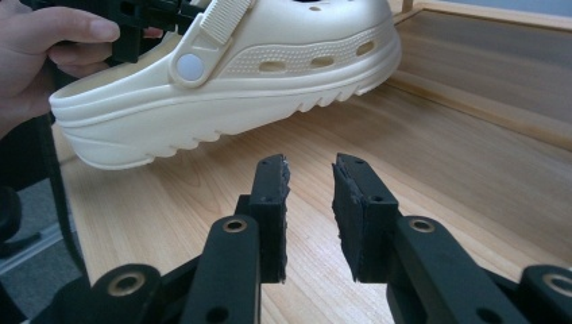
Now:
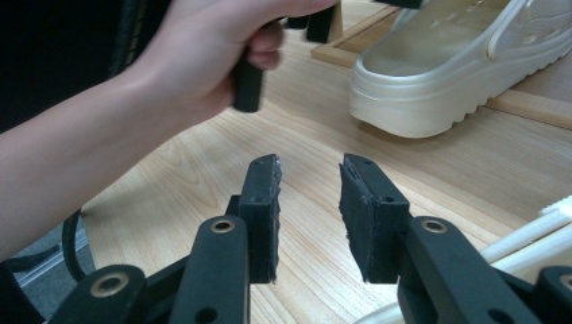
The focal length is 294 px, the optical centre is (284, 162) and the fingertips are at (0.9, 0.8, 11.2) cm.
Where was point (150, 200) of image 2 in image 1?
[148, 202]
